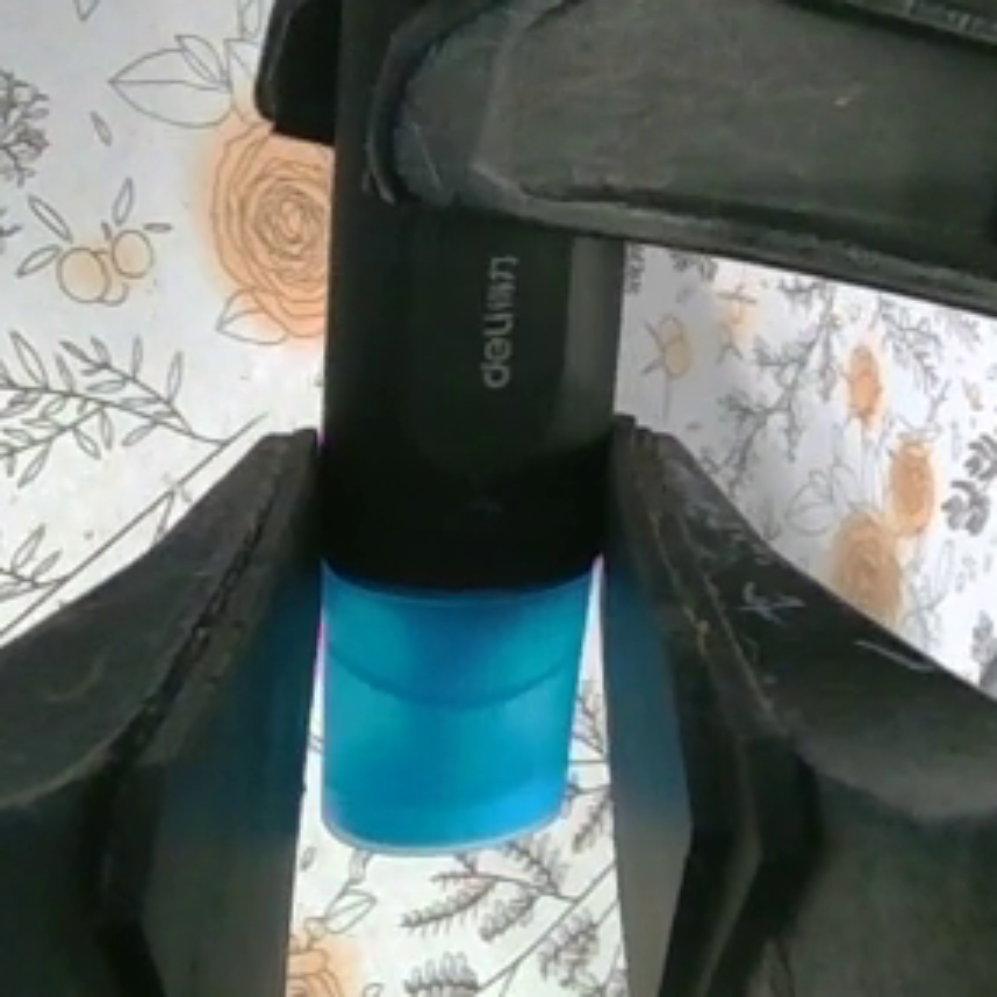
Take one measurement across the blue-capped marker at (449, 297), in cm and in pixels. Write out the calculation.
Physical span: about 2.5 cm
Edges: (333, 290), (618, 308)
Span in pixels = sqrt((618 - 333)^2 + (308 - 290)^2) = 286 px
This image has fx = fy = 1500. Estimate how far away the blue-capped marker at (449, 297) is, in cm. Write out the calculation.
Depth = focal length * physical span / span in pixels = 1500 * 2.5 / 286 = 13.1 cm
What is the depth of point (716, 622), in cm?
9.4
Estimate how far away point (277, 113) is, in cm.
13.0
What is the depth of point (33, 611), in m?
0.231
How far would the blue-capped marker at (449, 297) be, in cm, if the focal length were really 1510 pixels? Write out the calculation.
Depth = focal length * physical span / span in pixels = 1510 * 2.5 / 286 = 13.2 cm
